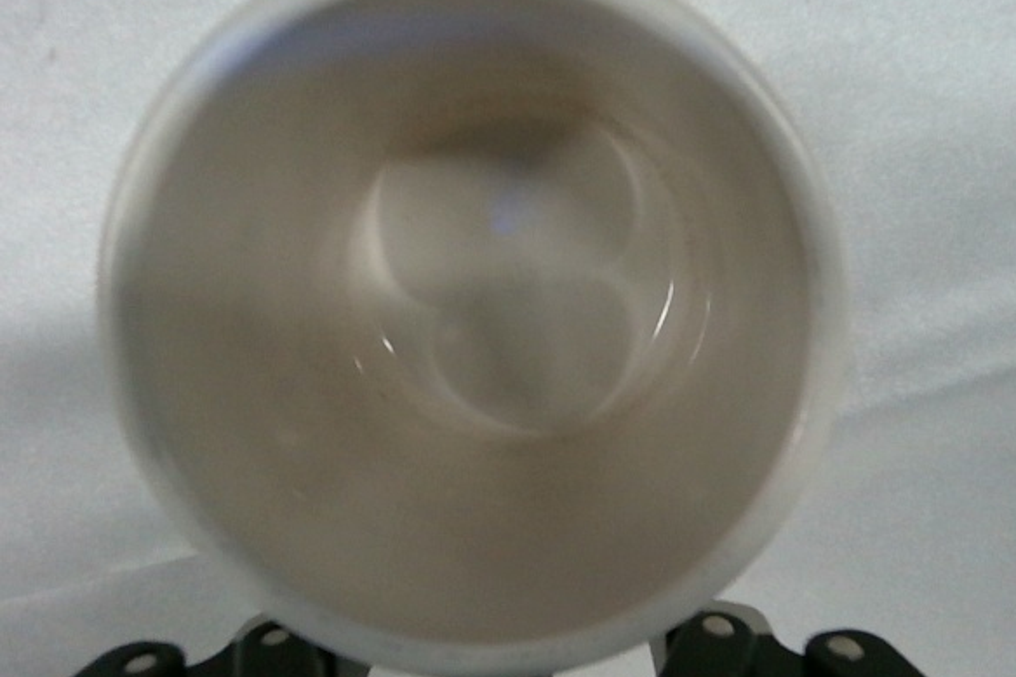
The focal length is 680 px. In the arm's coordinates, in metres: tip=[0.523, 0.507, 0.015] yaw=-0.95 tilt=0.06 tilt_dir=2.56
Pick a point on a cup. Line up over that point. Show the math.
Cup: pixel (474, 298)
Going straight down, the gripper lands at: (516, 559)
Offset right in the picture: about -0.012 m
Offset up in the picture: about 0.063 m
Picture right, in the arm's axes = (cos(yaw), sin(yaw)) = (cos(-0.95), sin(-0.95)) = (0.582, -0.813)
Picture up, in the arm's axes = (-sin(yaw), cos(yaw)) = (0.813, 0.582)
Move = offset right * picture right + offset up * picture up = -0.012 * (0.582, -0.813) + 0.063 * (0.813, 0.582) = (0.044, 0.046) m
Goal = tip + move = (0.523, 0.507) + (0.044, 0.046) = (0.567, 0.553) m
Length of the move = sqrt(0.044^2 + 0.046^2) = 0.064 m
Lined up to begin with (within 0.02 m)? 0.064 >= 0.02, so no
